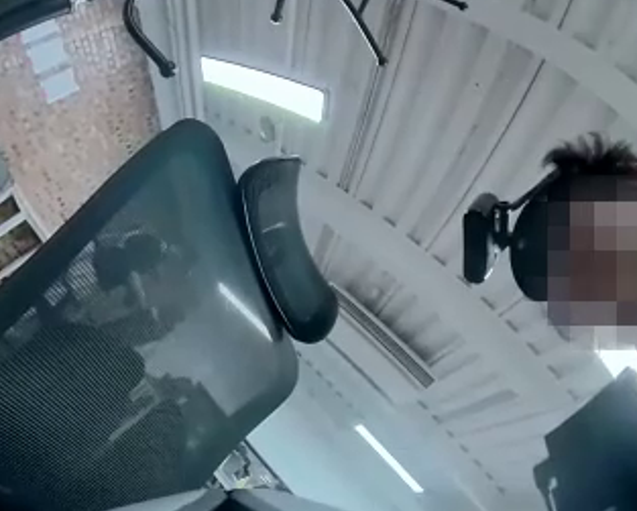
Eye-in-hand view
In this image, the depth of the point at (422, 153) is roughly 209 centimetres.
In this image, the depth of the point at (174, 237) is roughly 34 centimetres.
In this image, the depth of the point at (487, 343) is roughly 220 centimetres.
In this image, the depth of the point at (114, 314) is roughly 27 centimetres.
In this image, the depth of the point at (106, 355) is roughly 26 centimetres.
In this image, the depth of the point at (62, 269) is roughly 22 centimetres.
